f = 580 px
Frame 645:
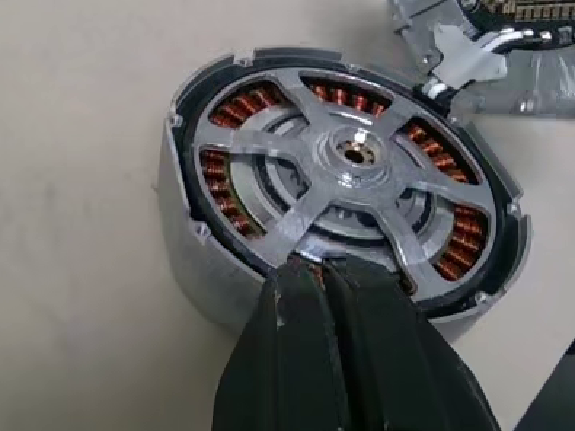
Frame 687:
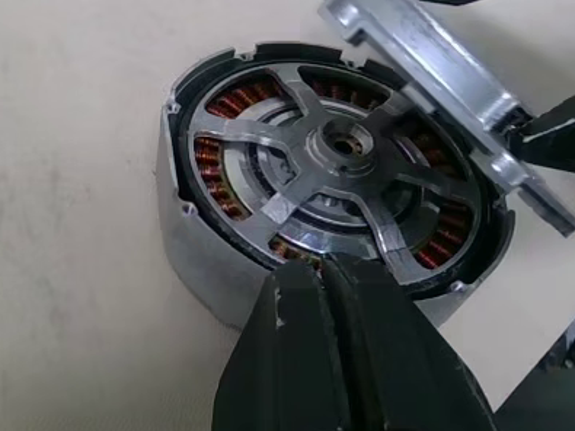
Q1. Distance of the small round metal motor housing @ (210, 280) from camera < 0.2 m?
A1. yes

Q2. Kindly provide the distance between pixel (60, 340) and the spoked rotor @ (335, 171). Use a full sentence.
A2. The distance from pixel (60, 340) to the spoked rotor @ (335, 171) is 0.071 m.

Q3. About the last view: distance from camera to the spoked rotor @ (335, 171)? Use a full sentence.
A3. The image puts the spoked rotor @ (335, 171) at a depth of 0.132 m.

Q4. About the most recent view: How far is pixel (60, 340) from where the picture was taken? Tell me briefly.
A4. Pixel (60, 340) has a depth from the camera of 0.120 m.

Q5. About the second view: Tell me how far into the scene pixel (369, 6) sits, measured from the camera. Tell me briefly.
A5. Pixel (369, 6) is at a depth of 0.102 m.

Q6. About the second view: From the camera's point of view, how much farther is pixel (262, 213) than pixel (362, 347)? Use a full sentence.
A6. From the viewpoint, pixel (262, 213) is farther than pixel (362, 347) by approximately 0.052 m.

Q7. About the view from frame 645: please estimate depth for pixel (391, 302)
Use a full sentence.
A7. Relative to the camera, pixel (391, 302) sits at a depth of 0.078 m.

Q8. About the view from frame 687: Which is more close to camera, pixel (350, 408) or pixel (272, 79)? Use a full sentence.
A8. Of pixel (350, 408) and pixel (272, 79), the lower depth value goes to pixel (350, 408).

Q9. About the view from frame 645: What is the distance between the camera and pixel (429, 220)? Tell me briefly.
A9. Pixel (429, 220) appears at a camera distance of 0.130 m.

